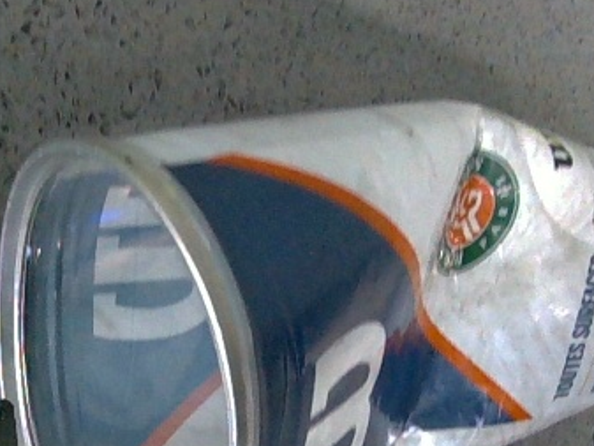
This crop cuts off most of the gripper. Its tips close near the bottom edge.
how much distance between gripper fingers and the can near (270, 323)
0.015 m.
